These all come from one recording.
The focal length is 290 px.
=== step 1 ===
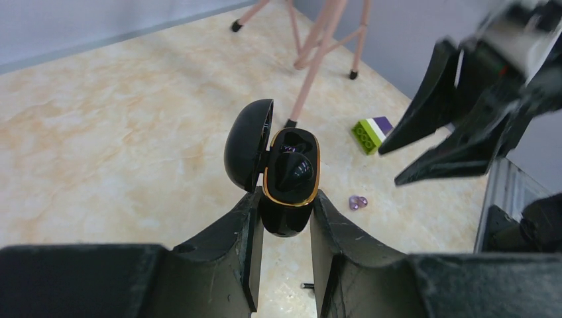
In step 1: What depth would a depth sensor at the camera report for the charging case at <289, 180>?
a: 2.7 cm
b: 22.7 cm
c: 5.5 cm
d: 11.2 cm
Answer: d
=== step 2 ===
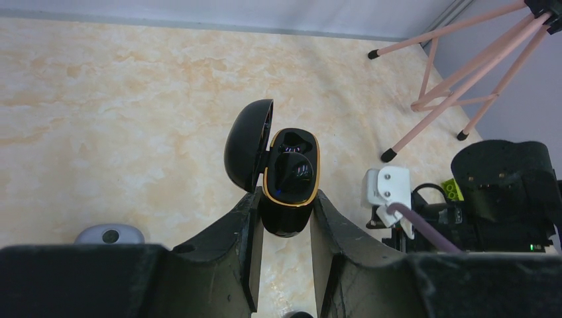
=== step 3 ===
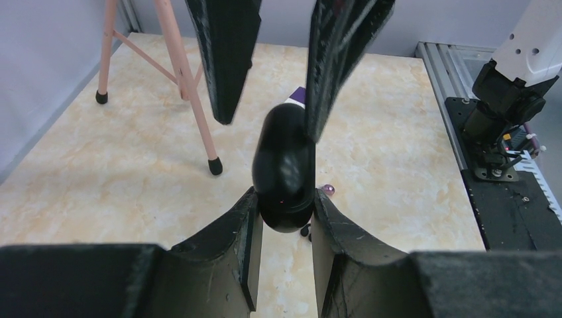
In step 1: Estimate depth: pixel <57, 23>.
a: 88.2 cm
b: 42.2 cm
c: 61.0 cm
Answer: b
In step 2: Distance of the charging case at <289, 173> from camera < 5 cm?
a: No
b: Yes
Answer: a
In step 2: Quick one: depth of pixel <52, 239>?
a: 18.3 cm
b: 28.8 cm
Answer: b
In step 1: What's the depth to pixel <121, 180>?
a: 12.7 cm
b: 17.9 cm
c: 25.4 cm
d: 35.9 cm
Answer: d
